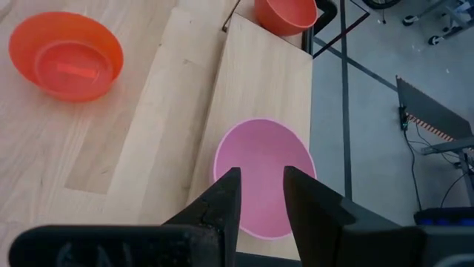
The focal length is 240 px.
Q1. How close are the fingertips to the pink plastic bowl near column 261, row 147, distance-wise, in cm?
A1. About 23.6cm from the pink plastic bowl near column 261, row 147.

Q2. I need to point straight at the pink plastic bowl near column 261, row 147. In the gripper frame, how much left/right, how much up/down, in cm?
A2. The gripper should go 2.2cm right and 8.2cm down.

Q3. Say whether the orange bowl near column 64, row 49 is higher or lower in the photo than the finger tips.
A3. In the photo, the orange bowl near column 64, row 49 appears higher than the finger tips.

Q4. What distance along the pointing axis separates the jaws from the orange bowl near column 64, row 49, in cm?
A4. 25.9cm in the pointing direction.

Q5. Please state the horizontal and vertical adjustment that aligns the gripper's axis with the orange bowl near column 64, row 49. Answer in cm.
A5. Move 25.6cm left and 5.2cm up.

